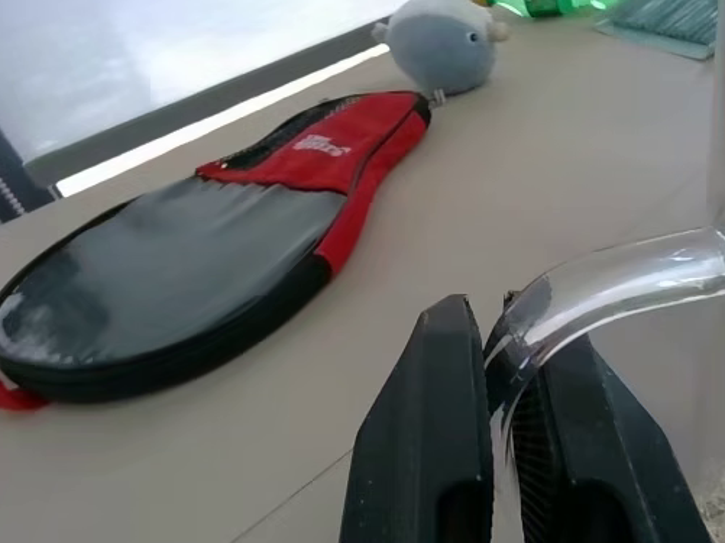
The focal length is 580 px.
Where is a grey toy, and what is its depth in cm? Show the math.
Location: (443, 36)
Endpoints: (410, 1), (484, 80)
Size in the image = √((484 - 410)² + (80 - 1)²) = 108 px
Actual size ≈ 7.7 cm
Depth = focal length × actual size / size in the image = 580 × 7.7 / 108 = 41.4 cm
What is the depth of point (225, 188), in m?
0.342
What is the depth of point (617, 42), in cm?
45.2
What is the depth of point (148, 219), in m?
0.331
